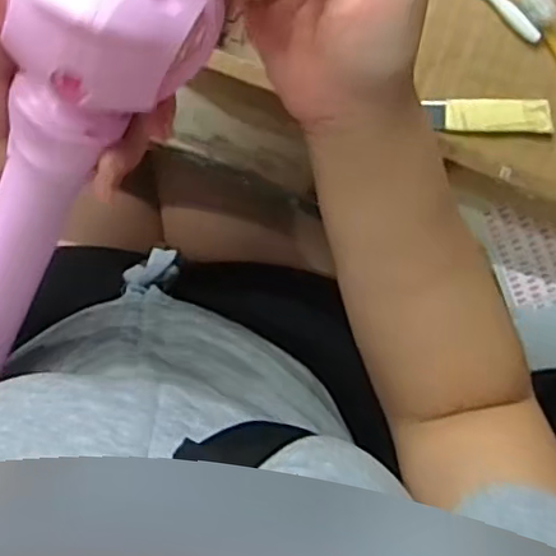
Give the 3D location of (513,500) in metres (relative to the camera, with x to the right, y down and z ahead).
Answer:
(0.094, 0.089, 0.321)

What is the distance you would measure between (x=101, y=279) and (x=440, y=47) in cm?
29.4

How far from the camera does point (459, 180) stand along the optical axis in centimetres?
48.2

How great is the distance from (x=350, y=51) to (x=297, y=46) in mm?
29

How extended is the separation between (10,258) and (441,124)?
27.7cm

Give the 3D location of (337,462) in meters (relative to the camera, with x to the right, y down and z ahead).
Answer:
(0.025, 0.081, 0.337)

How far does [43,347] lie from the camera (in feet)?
1.55

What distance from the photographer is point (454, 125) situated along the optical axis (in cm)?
46.3

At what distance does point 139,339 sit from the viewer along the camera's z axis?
44.6cm

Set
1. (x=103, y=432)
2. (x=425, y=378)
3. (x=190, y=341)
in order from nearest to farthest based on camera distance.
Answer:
(x=103, y=432)
(x=425, y=378)
(x=190, y=341)

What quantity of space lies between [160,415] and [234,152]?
0.585 feet

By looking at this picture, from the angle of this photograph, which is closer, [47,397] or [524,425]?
[47,397]

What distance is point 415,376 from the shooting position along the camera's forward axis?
37.9 cm

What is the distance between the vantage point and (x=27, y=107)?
0.921 feet

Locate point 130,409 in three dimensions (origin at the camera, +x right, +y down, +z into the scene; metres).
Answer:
(-0.072, 0.063, 0.346)

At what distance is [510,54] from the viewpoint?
0.47 metres

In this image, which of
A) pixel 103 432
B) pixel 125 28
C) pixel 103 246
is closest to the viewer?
pixel 125 28

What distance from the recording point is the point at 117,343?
0.44 metres

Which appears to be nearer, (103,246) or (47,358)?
(47,358)

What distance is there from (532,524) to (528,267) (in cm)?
21.1

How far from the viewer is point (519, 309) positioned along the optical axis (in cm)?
48.3

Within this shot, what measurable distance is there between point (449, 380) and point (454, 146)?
13.1 cm

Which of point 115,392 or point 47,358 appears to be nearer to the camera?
point 115,392
